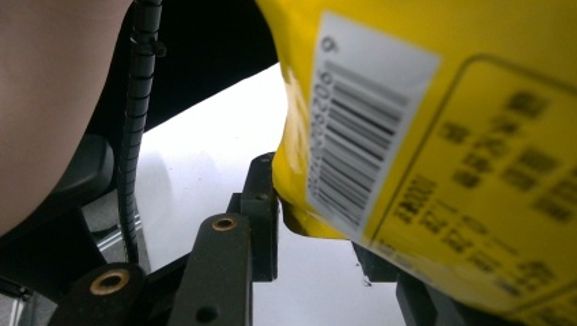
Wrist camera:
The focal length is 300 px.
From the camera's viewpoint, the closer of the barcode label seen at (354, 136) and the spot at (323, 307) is the barcode label seen at (354, 136).
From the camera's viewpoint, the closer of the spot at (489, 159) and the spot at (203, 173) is the spot at (489, 159).
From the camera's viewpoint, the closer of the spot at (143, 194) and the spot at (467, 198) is the spot at (467, 198).
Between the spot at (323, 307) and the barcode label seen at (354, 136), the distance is 165 mm.
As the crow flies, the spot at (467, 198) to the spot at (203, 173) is 274 mm.
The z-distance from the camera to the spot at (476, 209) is 49 mm.
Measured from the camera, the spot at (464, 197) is 50 mm away.
